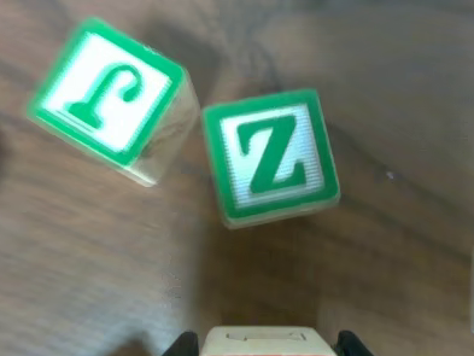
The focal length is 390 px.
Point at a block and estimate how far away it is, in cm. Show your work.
Position in the image: (273, 164)
Opposite edges: (259, 98), (283, 217)
Span in the image = √((283 − 259)² + (217 − 98)²) = 121 px
True span ≈ 3.1 cm
Distance = focal length × true span ÷ span in the image = 390 × 3.1 ÷ 121 = 10.0 cm
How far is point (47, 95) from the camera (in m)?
0.097
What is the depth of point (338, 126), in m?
0.130
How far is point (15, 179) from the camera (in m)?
0.125
